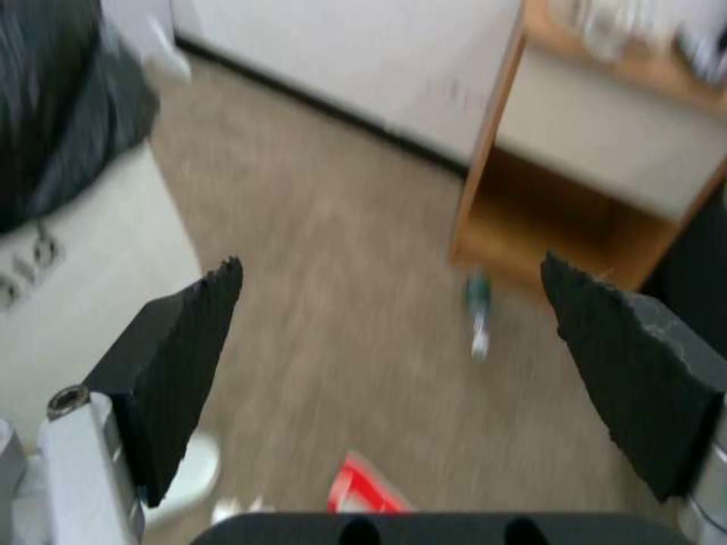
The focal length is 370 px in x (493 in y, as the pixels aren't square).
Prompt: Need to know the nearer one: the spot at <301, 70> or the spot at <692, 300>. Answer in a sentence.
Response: Out of the spot at <301, 70> and the spot at <692, 300>, closest to the camera is the spot at <692, 300>.

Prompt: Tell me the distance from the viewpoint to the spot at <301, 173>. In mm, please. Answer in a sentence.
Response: The spot at <301, 173> has a depth from the camera of 1044 millimetres.

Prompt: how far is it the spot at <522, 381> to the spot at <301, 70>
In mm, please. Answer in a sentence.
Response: In the real scene, the spot at <522, 381> and the spot at <301, 70> are separated by 942 millimetres, point to point.

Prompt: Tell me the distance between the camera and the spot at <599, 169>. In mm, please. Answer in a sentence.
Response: Looking through the camera, the spot at <599, 169> is about 709 millimetres away.

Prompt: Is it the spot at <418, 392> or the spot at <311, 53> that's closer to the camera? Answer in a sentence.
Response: Looking at the spot at <418, 392> and the spot at <311, 53>, what sits nearer the lens is the spot at <418, 392>.

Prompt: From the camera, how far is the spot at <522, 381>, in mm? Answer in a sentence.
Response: The depth of the spot at <522, 381> is 794 millimetres.

